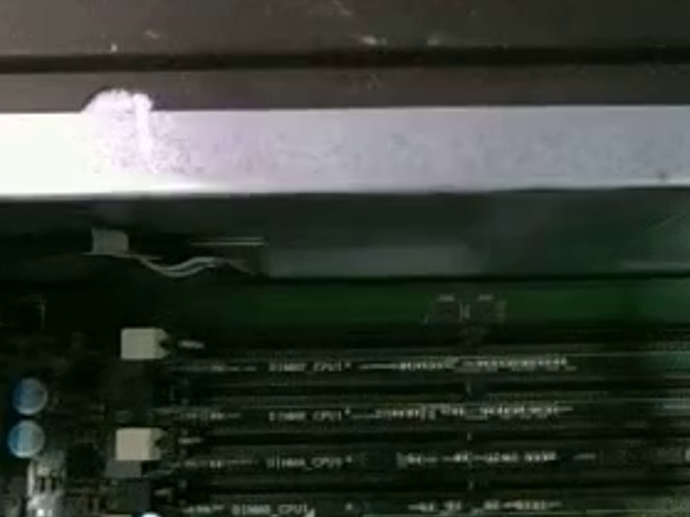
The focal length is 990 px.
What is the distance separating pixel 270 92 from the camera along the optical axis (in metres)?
0.075

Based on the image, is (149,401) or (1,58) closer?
(1,58)

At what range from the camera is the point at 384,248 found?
0.204 metres

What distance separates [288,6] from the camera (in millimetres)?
75

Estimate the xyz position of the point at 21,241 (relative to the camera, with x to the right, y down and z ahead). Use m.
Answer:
(-0.057, -0.003, 0.175)

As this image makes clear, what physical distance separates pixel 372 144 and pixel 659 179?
0.022 meters

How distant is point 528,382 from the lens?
0.712 feet

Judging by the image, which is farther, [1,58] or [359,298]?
[359,298]

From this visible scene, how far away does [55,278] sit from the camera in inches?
8.29

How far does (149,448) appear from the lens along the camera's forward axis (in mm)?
201

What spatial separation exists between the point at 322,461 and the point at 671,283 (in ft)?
0.284

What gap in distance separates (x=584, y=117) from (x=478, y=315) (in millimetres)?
148

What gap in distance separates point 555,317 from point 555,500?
0.129 feet

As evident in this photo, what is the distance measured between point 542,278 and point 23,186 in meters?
0.157

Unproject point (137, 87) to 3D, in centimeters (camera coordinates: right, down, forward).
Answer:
(-1.6, -1.3, 7.6)

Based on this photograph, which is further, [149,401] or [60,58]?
[149,401]

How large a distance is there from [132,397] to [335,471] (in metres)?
0.047

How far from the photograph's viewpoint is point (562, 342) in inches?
8.57

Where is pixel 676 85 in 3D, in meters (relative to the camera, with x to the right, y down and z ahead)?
(0.026, -0.013, 0.074)

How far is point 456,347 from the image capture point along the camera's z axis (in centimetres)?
21.9

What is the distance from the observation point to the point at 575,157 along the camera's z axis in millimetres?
74
